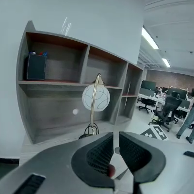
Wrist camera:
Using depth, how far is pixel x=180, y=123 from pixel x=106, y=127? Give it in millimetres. 3162
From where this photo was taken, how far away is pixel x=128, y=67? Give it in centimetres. 60.7
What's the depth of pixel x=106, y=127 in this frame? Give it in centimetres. 55.7
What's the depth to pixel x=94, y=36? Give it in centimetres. 42.6
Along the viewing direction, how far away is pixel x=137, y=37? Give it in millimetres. 590
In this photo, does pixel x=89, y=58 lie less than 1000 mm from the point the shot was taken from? yep
